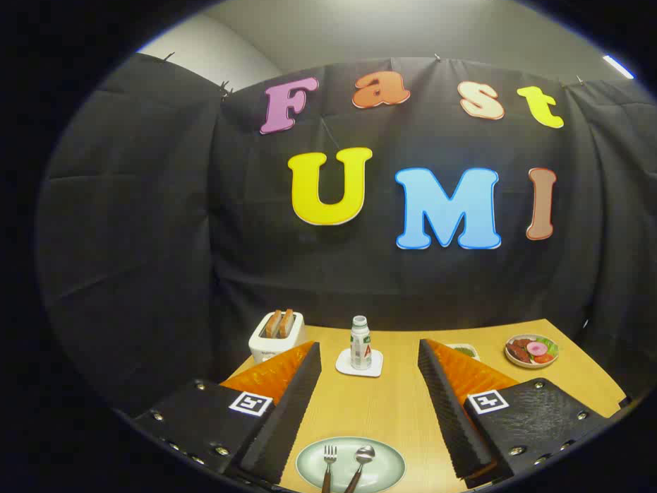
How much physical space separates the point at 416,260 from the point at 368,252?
16.0cm

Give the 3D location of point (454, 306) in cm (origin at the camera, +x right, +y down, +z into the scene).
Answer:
(43.4, 24.2, 69.7)

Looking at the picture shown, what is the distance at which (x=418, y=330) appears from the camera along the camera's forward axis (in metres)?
0.738

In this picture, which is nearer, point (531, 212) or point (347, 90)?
point (531, 212)

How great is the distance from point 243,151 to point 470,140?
83.8 cm

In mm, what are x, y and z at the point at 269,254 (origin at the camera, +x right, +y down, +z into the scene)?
(-219, 32, 831)

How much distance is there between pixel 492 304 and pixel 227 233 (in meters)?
1.053

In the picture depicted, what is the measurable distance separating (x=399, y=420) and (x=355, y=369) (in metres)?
0.214

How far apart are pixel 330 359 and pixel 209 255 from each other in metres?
0.663

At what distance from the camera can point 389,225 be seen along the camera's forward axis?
2.328ft

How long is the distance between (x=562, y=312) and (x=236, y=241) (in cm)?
135.5

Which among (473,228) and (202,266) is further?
(202,266)

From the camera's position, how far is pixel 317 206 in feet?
2.501

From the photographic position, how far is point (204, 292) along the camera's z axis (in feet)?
2.770

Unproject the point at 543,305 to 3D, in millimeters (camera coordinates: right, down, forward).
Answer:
(836, 271, 590)

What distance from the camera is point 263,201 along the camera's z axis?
812 mm

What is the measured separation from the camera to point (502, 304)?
0.645 meters

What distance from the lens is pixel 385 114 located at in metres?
0.658

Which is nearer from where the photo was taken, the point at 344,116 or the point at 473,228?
the point at 473,228

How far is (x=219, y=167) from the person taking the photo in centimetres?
82.8

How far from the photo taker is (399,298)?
73.7cm
